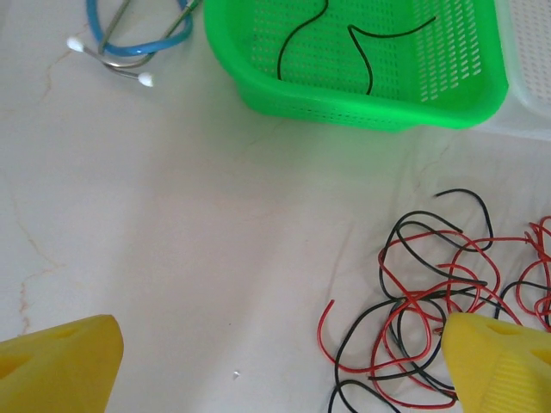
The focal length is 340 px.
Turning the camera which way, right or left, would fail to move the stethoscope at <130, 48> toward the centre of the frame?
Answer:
Right.
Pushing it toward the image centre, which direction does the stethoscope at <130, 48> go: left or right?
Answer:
Right.
